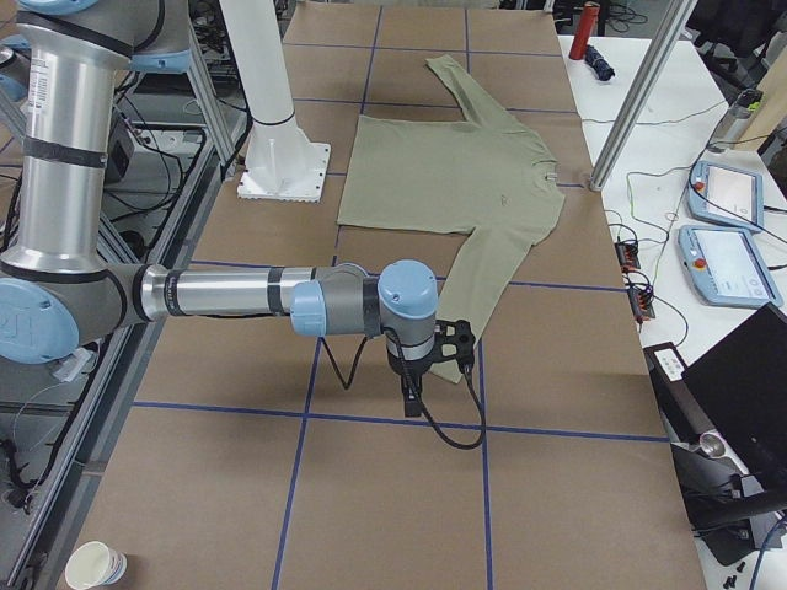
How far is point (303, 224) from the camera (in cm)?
135.6
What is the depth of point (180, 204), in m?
2.432
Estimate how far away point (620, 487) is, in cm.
93.7
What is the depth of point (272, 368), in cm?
108.8
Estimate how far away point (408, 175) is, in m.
1.483
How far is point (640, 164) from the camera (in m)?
1.678
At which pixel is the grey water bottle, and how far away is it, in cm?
(744, 110), 156.9 cm
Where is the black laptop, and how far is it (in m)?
(740, 385), 0.866 m
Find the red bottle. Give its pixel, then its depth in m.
(588, 20), 1.943 m
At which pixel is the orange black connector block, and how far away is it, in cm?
(628, 257), 137.6 cm
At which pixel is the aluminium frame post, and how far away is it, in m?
(673, 22), 1.016 m
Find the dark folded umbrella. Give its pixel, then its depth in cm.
(603, 70), 197.0 cm
